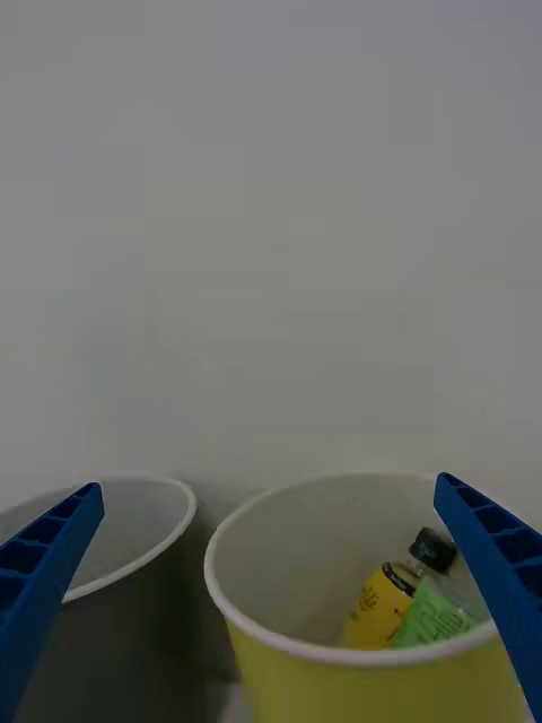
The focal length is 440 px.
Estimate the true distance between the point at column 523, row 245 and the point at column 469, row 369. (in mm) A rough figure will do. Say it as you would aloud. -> one hundred millimetres
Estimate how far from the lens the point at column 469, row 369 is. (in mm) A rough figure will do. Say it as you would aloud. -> three hundred forty-nine millimetres
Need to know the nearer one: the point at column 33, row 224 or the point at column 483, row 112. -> the point at column 483, row 112
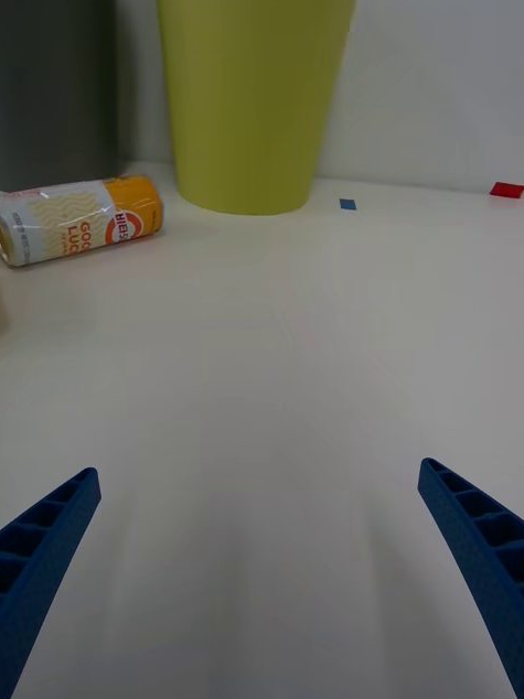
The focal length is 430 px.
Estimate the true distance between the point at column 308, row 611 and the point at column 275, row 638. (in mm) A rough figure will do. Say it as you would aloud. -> fifteen millimetres
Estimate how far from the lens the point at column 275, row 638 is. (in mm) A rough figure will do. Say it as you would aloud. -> one hundred forty-six millimetres
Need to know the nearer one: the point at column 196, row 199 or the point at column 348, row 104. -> the point at column 196, row 199
